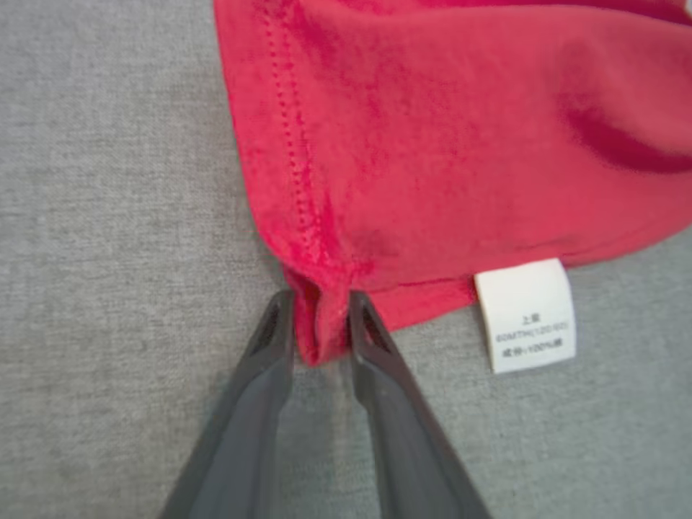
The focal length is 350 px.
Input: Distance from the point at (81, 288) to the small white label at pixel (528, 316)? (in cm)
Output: Roughly 12.2 cm.
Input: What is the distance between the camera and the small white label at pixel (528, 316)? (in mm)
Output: I'd say 107 mm.
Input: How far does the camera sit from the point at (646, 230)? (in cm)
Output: It's roughly 12.6 cm from the lens.
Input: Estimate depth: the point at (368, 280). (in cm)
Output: 10.0 cm from the camera.
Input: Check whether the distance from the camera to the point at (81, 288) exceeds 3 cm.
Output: yep
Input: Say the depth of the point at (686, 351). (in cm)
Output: I'd estimate 13.0 cm.
